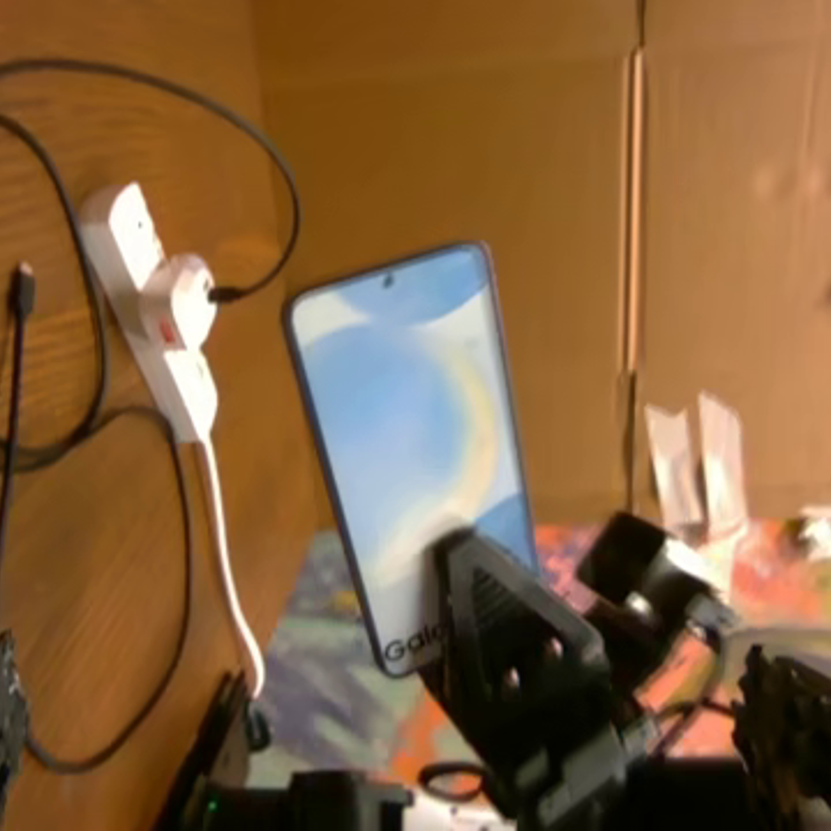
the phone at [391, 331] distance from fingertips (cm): 18.3
